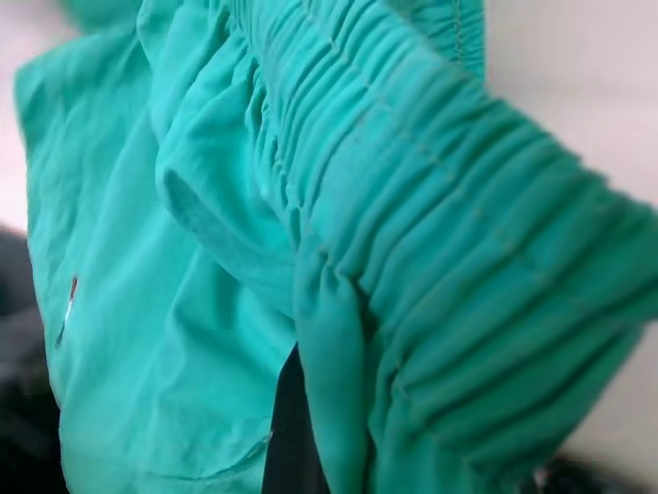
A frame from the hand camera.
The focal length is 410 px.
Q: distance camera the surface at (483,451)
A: 6.1 cm
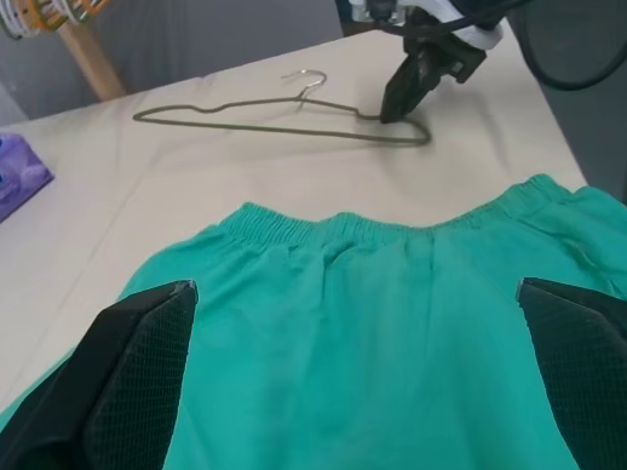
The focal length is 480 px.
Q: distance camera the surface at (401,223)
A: 30.8 cm
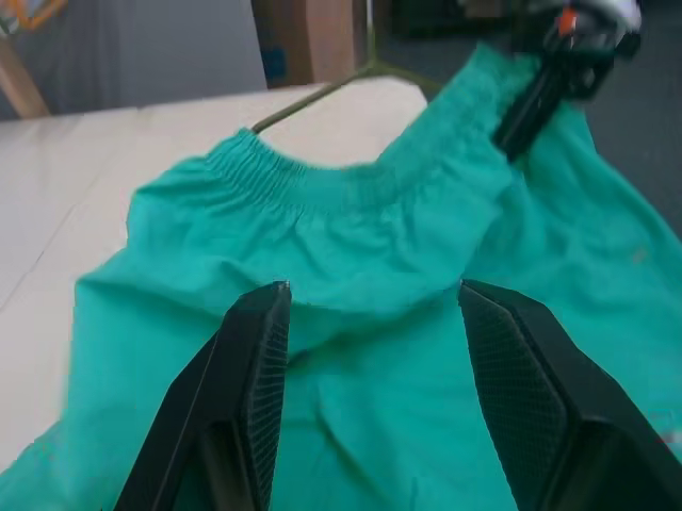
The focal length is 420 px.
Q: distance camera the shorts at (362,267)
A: 21.3 cm
